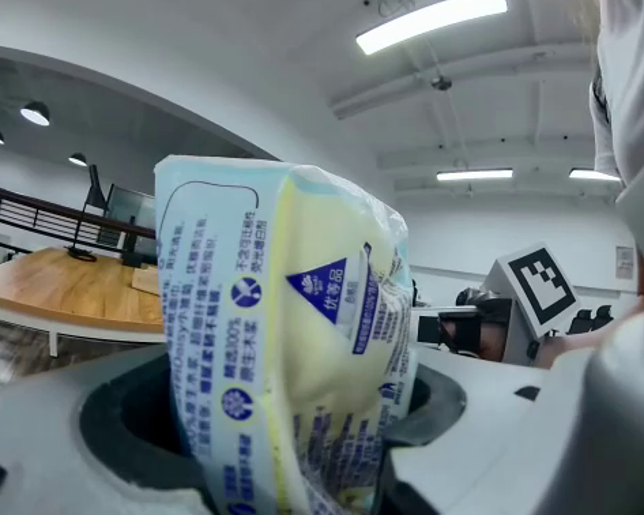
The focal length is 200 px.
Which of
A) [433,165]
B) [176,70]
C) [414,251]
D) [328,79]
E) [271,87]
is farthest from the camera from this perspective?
[414,251]

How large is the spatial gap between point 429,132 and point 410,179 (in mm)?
1432

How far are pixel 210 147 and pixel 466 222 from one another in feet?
20.688

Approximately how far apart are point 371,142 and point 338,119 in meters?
1.013

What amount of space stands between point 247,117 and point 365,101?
1936mm

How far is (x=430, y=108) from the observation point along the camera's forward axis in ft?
8.530

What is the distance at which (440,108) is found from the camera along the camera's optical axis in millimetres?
2481

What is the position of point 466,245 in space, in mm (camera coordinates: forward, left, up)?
(4083, -3062, 195)

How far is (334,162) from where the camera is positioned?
300.5 cm

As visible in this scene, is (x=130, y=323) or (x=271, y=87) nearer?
(x=130, y=323)

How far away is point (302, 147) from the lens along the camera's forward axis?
247.5 cm

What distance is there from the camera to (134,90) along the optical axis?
939 millimetres

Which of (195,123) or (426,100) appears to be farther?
(426,100)

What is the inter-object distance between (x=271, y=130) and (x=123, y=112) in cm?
407.8

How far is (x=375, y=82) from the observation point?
7.908ft

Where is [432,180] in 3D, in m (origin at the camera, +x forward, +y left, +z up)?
(4.223, -2.465, 1.620)

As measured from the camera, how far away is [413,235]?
471.4cm

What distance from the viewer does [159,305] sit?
0.568m

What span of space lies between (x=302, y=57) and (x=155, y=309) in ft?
10.758

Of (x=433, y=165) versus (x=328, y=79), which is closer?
(x=328, y=79)

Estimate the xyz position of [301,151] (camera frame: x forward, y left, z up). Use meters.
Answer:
(2.458, 0.228, 1.367)

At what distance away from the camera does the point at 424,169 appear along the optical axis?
3790mm

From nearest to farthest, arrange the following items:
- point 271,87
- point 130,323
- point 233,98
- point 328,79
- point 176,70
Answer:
1. point 130,323
2. point 176,70
3. point 233,98
4. point 271,87
5. point 328,79
